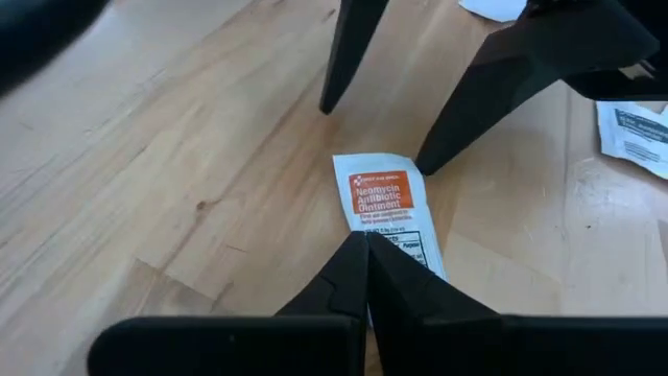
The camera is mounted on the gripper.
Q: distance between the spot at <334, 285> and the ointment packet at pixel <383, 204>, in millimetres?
Taking depth into account, the spot at <334, 285> and the ointment packet at pixel <383, 204> are 47 millimetres apart.
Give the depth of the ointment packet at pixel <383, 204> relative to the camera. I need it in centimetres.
The depth of the ointment packet at pixel <383, 204> is 11.1 centimetres.
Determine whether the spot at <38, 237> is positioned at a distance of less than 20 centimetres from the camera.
Yes
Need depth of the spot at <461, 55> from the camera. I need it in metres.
In camera coordinates, the spot at <461, 55> has a depth of 0.163 metres.
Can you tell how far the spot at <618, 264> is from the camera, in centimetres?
Looking through the camera, the spot at <618, 264> is about 11.7 centimetres away.
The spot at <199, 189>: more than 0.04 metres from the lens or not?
Yes
